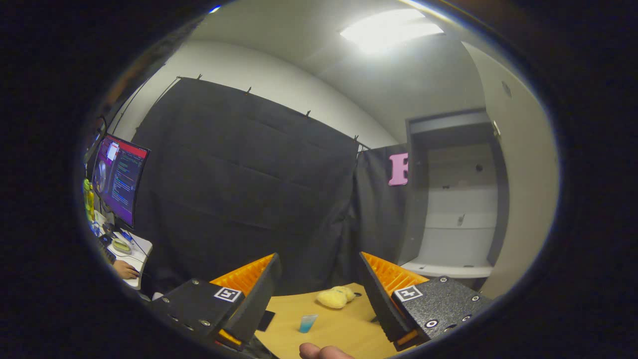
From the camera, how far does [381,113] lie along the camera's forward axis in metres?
2.58

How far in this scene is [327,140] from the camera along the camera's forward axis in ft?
4.66

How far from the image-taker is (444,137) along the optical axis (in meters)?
0.52

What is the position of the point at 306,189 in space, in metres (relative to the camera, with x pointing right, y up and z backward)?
(-0.119, -0.030, -1.170)

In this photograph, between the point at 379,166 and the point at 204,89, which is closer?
the point at 204,89

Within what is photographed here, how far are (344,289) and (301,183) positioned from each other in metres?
0.83

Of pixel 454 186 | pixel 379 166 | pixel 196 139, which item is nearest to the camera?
pixel 454 186

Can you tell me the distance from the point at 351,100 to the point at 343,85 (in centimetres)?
38.8

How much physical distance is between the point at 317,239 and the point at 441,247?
0.83 m

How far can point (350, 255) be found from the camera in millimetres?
1098

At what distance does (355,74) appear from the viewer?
1.78m

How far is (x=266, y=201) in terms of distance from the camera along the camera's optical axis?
0.98 m

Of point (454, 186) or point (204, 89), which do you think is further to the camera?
point (204, 89)

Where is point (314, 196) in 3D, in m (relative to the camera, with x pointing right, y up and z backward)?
(-0.067, -0.089, -1.192)

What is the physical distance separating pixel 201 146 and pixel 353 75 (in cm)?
222.7

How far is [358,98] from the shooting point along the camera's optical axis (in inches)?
91.73

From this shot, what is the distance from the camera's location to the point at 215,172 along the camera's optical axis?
0.81 metres

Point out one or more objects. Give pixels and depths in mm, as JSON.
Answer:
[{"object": "cabinet", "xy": [456, 199], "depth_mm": 561}]
